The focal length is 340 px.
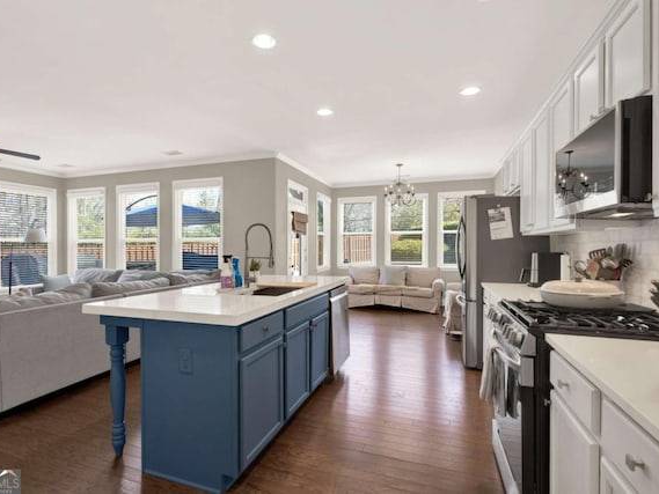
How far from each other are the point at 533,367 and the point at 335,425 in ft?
4.87

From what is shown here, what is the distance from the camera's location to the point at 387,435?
235 centimetres

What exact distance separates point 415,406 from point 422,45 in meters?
2.70

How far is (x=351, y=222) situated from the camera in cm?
796

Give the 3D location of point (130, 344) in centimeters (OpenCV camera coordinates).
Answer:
(-207, 101, 351)

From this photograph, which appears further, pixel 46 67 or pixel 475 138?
pixel 475 138

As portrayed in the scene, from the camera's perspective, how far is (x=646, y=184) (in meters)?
1.48

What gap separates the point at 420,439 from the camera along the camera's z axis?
2311mm

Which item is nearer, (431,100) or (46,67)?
(46,67)

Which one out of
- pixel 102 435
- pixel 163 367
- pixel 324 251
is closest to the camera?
pixel 163 367

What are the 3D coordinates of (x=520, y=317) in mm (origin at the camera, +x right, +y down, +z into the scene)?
(956, 354, 1766)

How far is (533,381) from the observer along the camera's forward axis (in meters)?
1.50

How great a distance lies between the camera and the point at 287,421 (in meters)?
2.48

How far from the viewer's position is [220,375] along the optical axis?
5.70ft

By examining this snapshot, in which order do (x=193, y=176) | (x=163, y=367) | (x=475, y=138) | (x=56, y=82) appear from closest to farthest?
(x=163, y=367) → (x=56, y=82) → (x=475, y=138) → (x=193, y=176)

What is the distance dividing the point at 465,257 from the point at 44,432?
3.92 m

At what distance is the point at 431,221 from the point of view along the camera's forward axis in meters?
7.34

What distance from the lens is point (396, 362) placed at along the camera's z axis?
3763 mm

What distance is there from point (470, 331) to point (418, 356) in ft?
2.19

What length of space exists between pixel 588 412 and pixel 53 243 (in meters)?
8.06

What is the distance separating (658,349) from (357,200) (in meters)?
6.69

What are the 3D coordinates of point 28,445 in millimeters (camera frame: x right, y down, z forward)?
(-1903, 1258, 2110)
